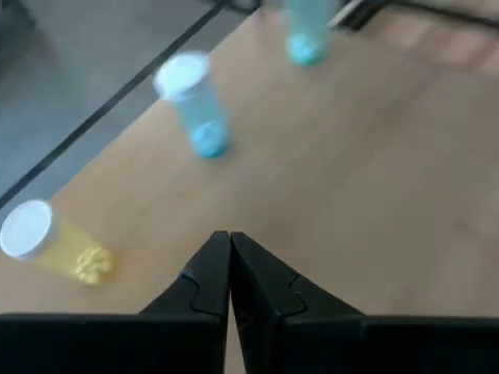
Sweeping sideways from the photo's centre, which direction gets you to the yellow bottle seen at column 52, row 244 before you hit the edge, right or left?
Left

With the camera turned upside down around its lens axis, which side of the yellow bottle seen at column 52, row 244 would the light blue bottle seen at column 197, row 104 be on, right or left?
Left

